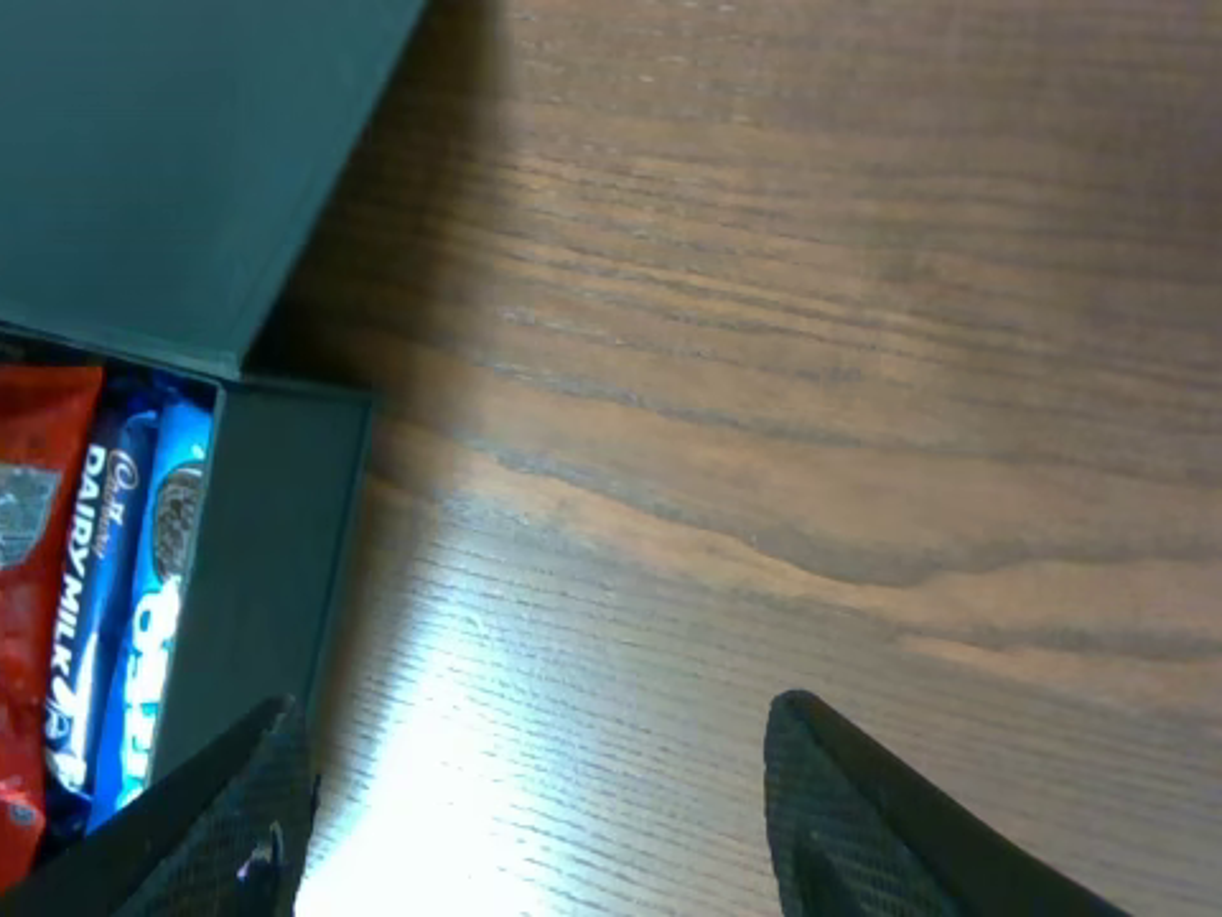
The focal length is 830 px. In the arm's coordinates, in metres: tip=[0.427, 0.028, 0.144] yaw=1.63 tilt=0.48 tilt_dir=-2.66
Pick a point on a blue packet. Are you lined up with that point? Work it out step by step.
Blue packet: at (113, 487)
Spot straight below the gripper: (638, 573)
Offset right in the image ≈ -0.151 m
Offset up in the image ≈ 0.025 m
Image right, in the arm's axes = (cos(yaw), sin(yaw)) = (cos(1.63), sin(1.63)) = (-0.059, 0.998)
Image up, in the arm's axes = (-sin(yaw), cos(yaw)) = (-0.998, -0.059)
Move = offset right · image right + offset up · image up = -0.151 · (-0.059, 0.998) + 0.025 · (-0.998, -0.059) = (-0.016, -0.152) m
New position = tip + move = (0.427, 0.028) + (-0.016, -0.152) = (0.411, -0.124) m
Distance to move = √((-0.016)² + (-0.152)²) = 0.153 m
Lined up (within 0.02 m)? 0.153 ≥ 0.02, so no
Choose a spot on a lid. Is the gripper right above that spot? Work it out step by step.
Lid: at (39, 164)
Spot straight below the gripper: (638, 573)
Offset right in the image ≈ -0.152 m
Offset up in the image ≈ 0.112 m
Image right, in the arm's axes = (cos(yaw), sin(yaw)) = (cos(1.63), sin(1.63)) = (-0.059, 0.998)
Image up, in the arm's axes = (-sin(yaw), cos(yaw)) = (-0.998, -0.059)
Move = offset right · image right + offset up · image up = -0.152 · (-0.059, 0.998) + 0.112 · (-0.998, -0.059) = (-0.103, -0.158) m
New position = tip + move = (0.427, 0.028) + (-0.103, -0.158) = (0.324, -0.130) m
Distance to move = √((-0.103)² + (-0.158)²) = 0.189 m
Lined up (within 0.02 m)? 0.189 ≥ 0.02, so no
